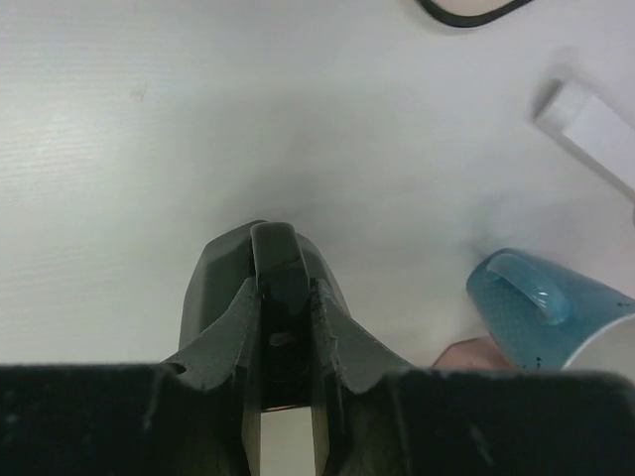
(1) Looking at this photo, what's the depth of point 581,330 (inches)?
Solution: 9.6 inches
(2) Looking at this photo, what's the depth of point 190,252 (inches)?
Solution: 10.0 inches
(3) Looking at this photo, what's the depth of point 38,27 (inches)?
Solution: 7.1 inches
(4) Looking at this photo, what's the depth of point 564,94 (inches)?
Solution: 10.4 inches
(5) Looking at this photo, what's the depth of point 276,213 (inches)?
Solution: 10.3 inches
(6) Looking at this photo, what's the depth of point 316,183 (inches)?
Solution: 10.2 inches
